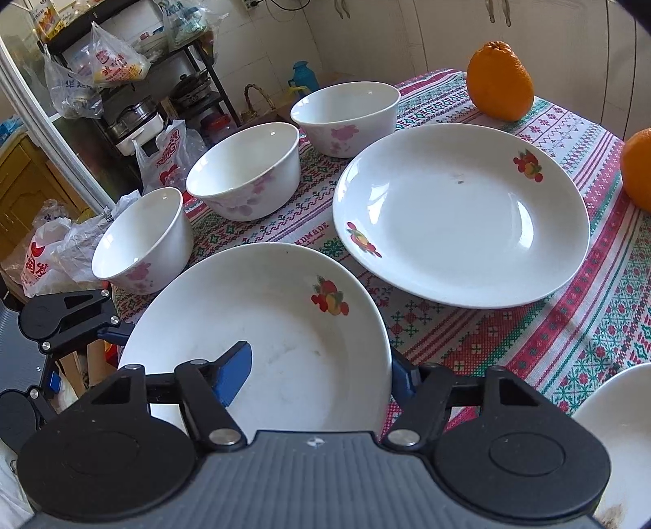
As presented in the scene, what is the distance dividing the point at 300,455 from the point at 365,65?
1702mm

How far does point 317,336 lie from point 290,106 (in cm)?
127.8

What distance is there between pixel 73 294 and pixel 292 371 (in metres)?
0.189

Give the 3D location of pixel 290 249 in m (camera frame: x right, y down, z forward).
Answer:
(-0.014, -0.016, 0.167)

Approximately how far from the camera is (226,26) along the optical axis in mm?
1152

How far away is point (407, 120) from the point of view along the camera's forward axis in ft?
0.997

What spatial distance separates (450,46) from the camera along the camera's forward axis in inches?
31.51

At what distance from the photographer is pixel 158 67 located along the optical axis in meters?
1.141

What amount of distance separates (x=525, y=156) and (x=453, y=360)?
0.176 metres

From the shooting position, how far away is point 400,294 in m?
0.187

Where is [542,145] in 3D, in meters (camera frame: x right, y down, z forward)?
(0.237, -0.139, 0.226)

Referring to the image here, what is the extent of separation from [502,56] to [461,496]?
350mm

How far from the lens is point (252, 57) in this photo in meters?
1.340

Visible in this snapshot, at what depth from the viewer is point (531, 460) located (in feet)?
0.134

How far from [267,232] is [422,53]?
3.997ft

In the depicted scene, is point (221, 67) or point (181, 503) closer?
point (181, 503)

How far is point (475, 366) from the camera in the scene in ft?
0.479

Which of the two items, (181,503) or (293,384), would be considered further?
(293,384)

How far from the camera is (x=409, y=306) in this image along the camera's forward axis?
18.0 cm

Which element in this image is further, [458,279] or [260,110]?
[260,110]

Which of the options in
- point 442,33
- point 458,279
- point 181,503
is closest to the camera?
point 181,503

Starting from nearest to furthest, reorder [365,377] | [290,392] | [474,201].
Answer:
1. [365,377]
2. [290,392]
3. [474,201]

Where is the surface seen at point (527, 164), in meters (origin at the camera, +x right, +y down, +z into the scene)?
(0.172, -0.093, 0.188)
